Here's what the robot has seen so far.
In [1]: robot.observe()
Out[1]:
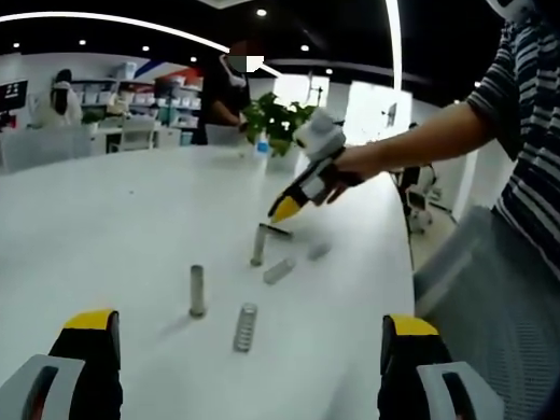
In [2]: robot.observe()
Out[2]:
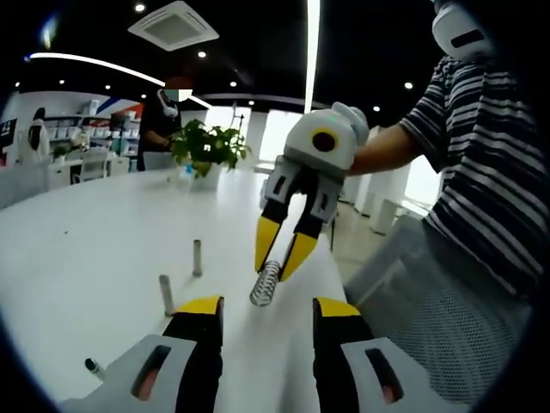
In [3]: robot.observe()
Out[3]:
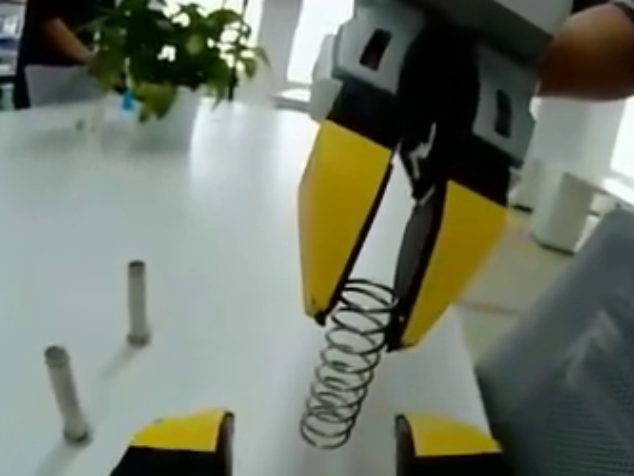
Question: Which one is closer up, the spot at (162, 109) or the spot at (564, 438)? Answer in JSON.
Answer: {"value": "spot at (564, 438)"}

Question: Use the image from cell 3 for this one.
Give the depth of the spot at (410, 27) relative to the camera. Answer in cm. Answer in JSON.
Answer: {"value_cm": 13}

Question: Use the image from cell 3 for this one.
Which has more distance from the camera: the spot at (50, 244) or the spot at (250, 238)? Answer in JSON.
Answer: {"value": "spot at (250, 238)"}

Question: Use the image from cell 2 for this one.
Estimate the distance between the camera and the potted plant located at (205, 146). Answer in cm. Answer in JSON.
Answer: {"value_cm": 74}

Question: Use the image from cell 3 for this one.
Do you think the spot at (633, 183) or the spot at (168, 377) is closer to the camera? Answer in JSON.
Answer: {"value": "spot at (168, 377)"}

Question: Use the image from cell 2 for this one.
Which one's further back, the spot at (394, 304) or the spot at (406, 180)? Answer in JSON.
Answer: {"value": "spot at (406, 180)"}

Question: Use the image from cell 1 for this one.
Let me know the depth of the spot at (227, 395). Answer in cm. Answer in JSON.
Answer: {"value_cm": 13}

